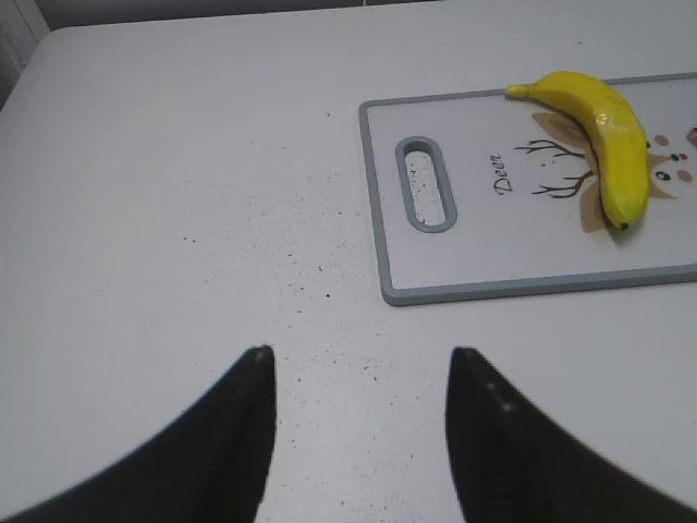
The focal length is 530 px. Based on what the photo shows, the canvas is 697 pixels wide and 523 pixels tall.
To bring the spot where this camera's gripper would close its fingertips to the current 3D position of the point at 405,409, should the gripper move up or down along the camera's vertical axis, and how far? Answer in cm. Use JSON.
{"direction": "down", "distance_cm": 7.1}

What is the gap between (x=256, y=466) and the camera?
0.103m

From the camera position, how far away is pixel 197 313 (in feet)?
1.289

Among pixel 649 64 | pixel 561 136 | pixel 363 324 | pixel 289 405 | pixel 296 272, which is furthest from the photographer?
pixel 649 64

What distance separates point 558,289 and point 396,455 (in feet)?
0.543

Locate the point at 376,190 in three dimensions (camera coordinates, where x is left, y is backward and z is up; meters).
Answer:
(-0.020, -0.455, 0.048)

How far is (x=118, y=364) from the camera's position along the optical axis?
1.218ft

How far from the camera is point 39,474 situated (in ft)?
1.075

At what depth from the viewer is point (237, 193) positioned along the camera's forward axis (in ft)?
1.530

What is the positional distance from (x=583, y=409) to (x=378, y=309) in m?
0.145

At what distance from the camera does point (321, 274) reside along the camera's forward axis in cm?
40.9

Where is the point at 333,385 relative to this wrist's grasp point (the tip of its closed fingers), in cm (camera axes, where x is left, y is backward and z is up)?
(1.5, -23.3, -5.9)

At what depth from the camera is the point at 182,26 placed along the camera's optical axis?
0.639 meters

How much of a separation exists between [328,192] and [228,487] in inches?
15.24

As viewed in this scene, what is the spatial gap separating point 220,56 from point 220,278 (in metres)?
0.303

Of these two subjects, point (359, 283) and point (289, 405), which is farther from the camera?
point (359, 283)

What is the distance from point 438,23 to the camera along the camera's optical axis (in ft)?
2.009

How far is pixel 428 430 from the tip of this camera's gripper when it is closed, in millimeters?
231

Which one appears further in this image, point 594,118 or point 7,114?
point 7,114

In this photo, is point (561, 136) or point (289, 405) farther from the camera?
point (561, 136)

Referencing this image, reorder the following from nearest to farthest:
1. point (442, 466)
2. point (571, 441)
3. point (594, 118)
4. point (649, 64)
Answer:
point (571, 441) → point (442, 466) → point (594, 118) → point (649, 64)

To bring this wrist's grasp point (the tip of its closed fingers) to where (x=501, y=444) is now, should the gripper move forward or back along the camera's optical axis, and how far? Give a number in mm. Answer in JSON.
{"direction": "back", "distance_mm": 36}

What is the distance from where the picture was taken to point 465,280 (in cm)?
39.1

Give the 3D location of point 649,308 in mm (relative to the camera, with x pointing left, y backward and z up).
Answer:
(-206, -374, -44)

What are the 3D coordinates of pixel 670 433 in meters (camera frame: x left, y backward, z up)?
(-0.190, -0.323, -0.112)
